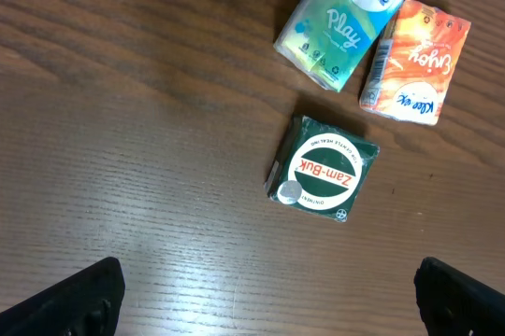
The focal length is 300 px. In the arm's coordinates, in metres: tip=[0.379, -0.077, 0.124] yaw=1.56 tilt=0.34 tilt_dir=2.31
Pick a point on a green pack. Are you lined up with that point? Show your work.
Green pack: at (325, 157)
Going straight down, the gripper lands at: (219, 176)
Offset right in the image ≈ 0.068 m
Offset up in the image ≈ 0.017 m
Image right, in the arm's axes = (cos(yaw), sin(yaw)) = (cos(1.56), sin(1.56)) = (0.011, 1.000)
Image up, in the arm's axes = (-sin(yaw), cos(yaw)) = (-1.000, 0.011)
Move = offset right · image right + offset up · image up = 0.068 · (0.011, 1.000) + 0.017 · (-1.000, 0.011) = (-0.016, 0.068) m
Goal = tip + move = (0.379, -0.077) + (-0.016, 0.068) = (0.363, -0.009) m
Distance to move = √((-0.016)² + 0.068²) = 0.070 m
Lined up (within 0.02 m)? 0.070 ≥ 0.02, so no
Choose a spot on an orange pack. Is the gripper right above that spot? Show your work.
Orange pack: at (421, 42)
Going straight down, the gripper lands at: (219, 176)
Offset right in the image ≈ 0.131 m
Offset up in the image ≈ 0.092 m
Image right, in the arm's axes = (cos(yaw), sin(yaw)) = (cos(1.56), sin(1.56)) = (0.011, 1.000)
Image up, in the arm's axes = (-sin(yaw), cos(yaw)) = (-1.000, 0.011)
Move = offset right · image right + offset up · image up = 0.131 · (0.011, 1.000) + 0.092 · (-1.000, 0.011) = (-0.091, 0.132) m
Goal = tip + move = (0.379, -0.077) + (-0.091, 0.132) = (0.288, 0.055) m
Distance to move = √((-0.091)² + 0.132²) = 0.160 m
Lined up (within 0.02 m)? 0.160 ≥ 0.02, so no
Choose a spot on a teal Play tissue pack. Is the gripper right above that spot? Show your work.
Teal Play tissue pack: at (334, 27)
Going straight down, the gripper lands at: (219, 176)
Offset right in the image ≈ 0.067 m
Offset up in the image ≈ 0.097 m
Image right, in the arm's axes = (cos(yaw), sin(yaw)) = (cos(1.56), sin(1.56)) = (0.011, 1.000)
Image up, in the arm's axes = (-sin(yaw), cos(yaw)) = (-1.000, 0.011)
Move = offset right · image right + offset up · image up = 0.067 · (0.011, 1.000) + 0.097 · (-1.000, 0.011) = (-0.096, 0.068) m
Goal = tip + move = (0.379, -0.077) + (-0.096, 0.068) = (0.283, -0.009) m
Distance to move = √((-0.096)² + 0.068²) = 0.118 m
Lined up (within 0.02 m)? 0.118 ≥ 0.02, so no
